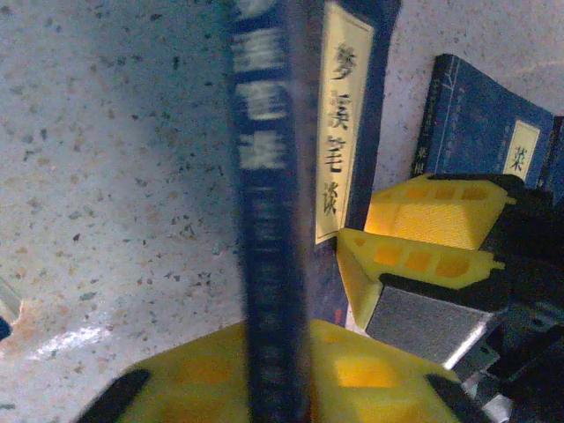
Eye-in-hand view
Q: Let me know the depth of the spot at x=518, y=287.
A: Approximately 10.4 centimetres
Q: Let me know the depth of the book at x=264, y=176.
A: Approximately 5.3 centimetres
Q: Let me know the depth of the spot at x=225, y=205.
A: Approximately 13.3 centimetres
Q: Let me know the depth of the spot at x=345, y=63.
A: Approximately 13.6 centimetres
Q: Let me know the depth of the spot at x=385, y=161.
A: Approximately 18.1 centimetres
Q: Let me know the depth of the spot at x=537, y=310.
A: Approximately 9.8 centimetres
